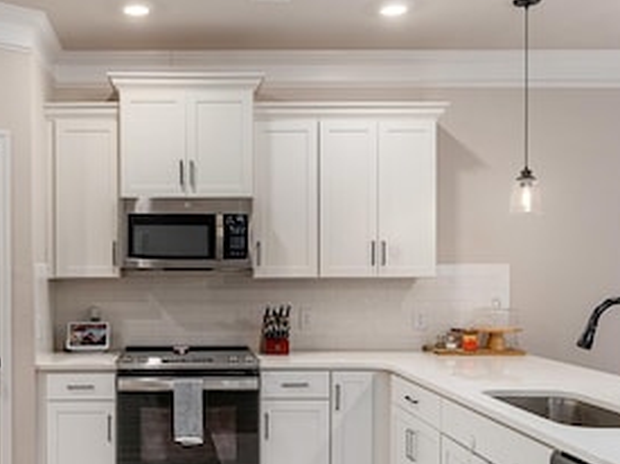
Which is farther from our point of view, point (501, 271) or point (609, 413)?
point (501, 271)

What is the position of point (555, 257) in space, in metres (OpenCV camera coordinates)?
(1.48, 0.18, 4.80)

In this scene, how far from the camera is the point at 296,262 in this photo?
424 centimetres

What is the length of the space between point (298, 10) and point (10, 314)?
214cm

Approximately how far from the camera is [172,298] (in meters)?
4.34

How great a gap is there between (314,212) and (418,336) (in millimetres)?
1057

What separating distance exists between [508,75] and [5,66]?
2998 mm

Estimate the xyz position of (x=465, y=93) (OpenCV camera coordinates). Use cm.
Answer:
(92, -84, 477)

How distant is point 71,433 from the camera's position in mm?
3611

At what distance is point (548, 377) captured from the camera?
347 cm

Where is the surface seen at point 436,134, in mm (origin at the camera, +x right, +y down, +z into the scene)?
(726, -575, 4618)

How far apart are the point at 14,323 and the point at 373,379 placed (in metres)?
1.93

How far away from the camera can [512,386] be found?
3191mm

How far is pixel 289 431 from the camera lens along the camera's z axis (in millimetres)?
3840

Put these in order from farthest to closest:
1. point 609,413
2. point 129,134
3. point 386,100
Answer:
point 386,100 > point 129,134 > point 609,413

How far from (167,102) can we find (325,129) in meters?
0.92

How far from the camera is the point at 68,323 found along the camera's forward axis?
421cm

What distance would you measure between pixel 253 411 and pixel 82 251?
135cm

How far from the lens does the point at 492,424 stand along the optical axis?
2.67 m

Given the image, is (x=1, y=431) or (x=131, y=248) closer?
(x=1, y=431)

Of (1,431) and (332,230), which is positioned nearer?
(1,431)

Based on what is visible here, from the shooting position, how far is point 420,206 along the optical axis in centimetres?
439

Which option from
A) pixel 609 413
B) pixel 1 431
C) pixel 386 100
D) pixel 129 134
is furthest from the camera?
pixel 386 100
